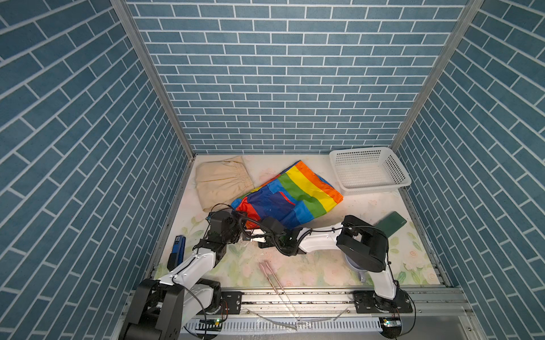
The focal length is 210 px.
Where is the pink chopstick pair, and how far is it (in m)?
(270, 271), 0.798 m
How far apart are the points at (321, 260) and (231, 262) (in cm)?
36.7
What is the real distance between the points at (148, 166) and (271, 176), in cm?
57.0
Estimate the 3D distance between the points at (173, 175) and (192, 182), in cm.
10.0
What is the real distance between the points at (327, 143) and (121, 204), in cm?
100.9
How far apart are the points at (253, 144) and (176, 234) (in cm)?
61.6
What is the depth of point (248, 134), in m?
1.160
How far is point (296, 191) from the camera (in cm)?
106.7
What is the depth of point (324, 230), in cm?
58.8
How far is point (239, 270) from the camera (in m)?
0.829
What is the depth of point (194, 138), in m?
1.190
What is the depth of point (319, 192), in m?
1.052
